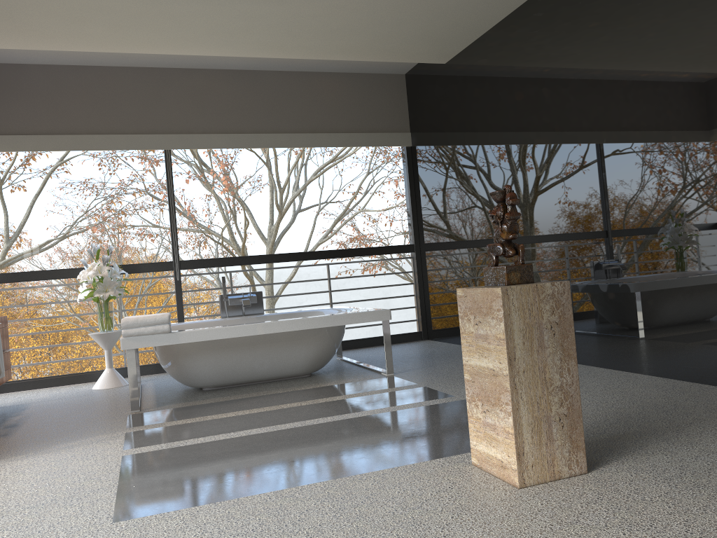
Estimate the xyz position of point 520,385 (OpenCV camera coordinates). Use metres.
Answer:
(0.56, 0.43, 2.16)

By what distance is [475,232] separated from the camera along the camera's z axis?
5.80 meters

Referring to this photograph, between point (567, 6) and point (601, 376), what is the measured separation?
2.56 m

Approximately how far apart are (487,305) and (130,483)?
165 centimetres

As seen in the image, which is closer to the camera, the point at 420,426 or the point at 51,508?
the point at 51,508

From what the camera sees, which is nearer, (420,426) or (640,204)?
(420,426)

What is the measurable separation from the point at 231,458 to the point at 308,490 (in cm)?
65

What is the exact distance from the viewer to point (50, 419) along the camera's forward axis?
417 centimetres

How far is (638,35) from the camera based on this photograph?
3.78 m

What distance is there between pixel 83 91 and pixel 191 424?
3.81 meters

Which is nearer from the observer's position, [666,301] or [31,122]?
[666,301]

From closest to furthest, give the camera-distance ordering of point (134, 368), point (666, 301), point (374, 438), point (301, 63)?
1. point (374, 438)
2. point (666, 301)
3. point (134, 368)
4. point (301, 63)

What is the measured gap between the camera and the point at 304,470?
8.40ft

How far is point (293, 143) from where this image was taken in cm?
653

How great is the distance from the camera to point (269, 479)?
2482 millimetres

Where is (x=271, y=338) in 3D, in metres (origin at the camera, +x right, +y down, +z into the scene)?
(-0.66, 0.57, 4.69)

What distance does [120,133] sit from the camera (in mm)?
5991

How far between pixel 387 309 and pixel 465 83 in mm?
2371

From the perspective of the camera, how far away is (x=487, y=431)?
231 cm

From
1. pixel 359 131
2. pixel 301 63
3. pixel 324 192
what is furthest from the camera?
pixel 324 192

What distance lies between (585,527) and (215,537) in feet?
3.67

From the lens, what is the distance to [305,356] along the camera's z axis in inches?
191

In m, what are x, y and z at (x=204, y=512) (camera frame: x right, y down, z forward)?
(-0.54, 0.88, 2.18)
